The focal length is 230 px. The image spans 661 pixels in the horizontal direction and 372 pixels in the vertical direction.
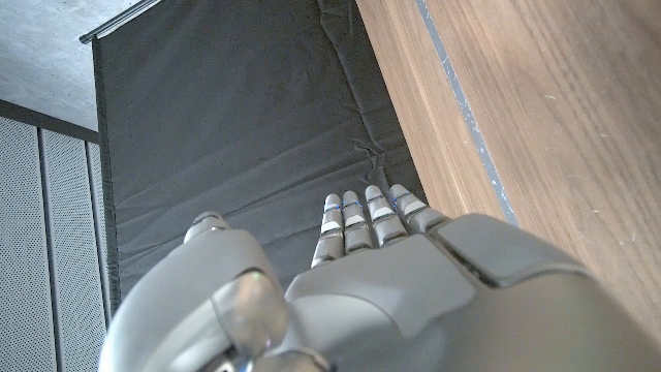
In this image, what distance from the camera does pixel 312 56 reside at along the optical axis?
24.74 inches

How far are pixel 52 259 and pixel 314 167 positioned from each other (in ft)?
4.451

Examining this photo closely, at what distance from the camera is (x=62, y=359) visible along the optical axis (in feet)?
3.208

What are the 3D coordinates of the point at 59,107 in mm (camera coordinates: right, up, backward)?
(-1355, 394, -1171)

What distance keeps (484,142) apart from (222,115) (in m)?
0.633

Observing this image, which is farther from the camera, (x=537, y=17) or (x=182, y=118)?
(x=182, y=118)

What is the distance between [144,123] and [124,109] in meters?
0.101

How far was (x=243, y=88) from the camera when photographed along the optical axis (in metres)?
0.655

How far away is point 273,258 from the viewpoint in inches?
22.07

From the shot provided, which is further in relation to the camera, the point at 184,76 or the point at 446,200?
the point at 184,76

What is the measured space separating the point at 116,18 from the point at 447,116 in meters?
1.138

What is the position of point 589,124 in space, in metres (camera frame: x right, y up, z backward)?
(0.174, 0.041, -0.152)

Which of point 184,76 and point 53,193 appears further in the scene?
point 53,193

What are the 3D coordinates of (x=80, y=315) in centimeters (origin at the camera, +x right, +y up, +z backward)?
(-114.4, -52.9, -107.2)

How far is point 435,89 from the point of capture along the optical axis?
0.338 m

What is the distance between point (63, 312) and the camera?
3.374 ft

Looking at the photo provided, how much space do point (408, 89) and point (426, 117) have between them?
2.97 inches

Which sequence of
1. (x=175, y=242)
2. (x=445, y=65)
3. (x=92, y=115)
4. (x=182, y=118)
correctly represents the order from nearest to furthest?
(x=445, y=65)
(x=175, y=242)
(x=182, y=118)
(x=92, y=115)

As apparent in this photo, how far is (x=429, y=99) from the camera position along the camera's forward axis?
1.214 ft

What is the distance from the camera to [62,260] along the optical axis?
1084 millimetres

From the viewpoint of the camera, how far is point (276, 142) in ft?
1.994

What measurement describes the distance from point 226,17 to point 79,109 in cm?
111.4

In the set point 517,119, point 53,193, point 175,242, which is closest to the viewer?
point 517,119
